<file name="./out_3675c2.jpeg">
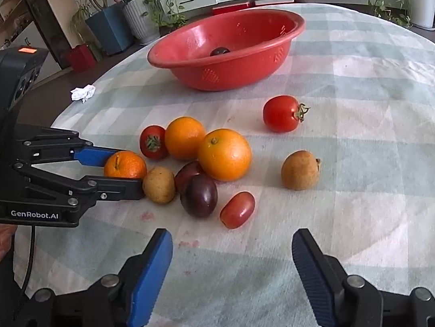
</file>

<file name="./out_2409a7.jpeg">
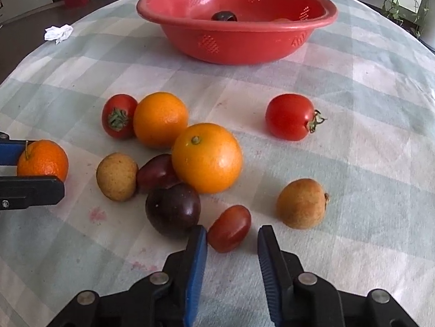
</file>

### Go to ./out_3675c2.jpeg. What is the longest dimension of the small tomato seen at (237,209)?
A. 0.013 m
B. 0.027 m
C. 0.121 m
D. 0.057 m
B

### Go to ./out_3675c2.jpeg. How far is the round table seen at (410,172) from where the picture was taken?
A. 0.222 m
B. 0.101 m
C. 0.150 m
C

